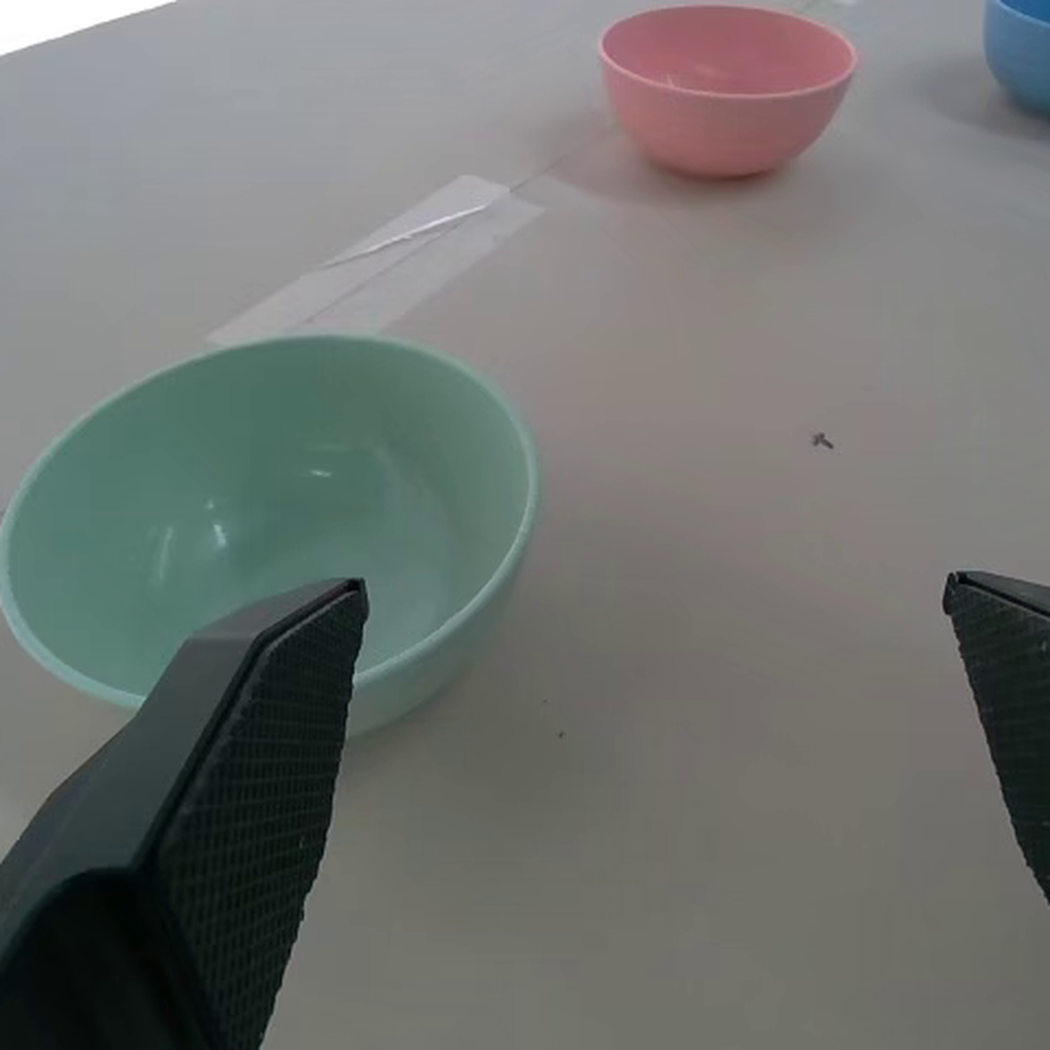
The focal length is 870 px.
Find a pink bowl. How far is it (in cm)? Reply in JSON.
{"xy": [694, 97], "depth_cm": 38.2}
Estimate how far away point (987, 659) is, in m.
0.095
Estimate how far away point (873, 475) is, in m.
0.299
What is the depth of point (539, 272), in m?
0.388
